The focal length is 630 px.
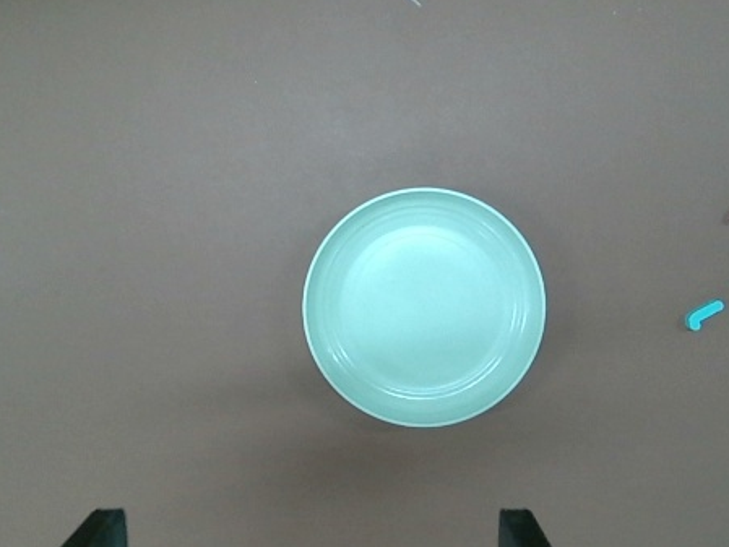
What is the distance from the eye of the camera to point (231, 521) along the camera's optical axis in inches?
21.94

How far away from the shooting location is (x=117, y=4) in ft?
1.72

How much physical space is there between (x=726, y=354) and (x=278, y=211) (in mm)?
402

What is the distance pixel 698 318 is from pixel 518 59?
266mm

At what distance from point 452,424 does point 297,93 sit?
0.31 meters

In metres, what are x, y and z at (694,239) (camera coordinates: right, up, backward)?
(0.278, 0.029, -0.532)

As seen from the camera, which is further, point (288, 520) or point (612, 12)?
point (288, 520)

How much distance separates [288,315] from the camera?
21.36 inches

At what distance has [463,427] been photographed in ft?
1.80

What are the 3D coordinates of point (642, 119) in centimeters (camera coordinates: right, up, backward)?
(23.0, 12.8, -52.6)

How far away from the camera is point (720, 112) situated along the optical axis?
52.4cm

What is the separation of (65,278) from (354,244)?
0.837 ft

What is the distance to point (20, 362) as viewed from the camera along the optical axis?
0.55 m

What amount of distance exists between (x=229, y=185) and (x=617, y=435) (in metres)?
0.40

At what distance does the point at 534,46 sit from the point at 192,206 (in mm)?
316

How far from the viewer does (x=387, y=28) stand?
1.718 feet

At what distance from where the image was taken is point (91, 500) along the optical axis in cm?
55.8

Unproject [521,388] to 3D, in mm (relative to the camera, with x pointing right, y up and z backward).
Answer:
(136, -100, -544)

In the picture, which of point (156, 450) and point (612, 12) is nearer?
point (612, 12)

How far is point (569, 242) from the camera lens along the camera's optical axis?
1.752 feet
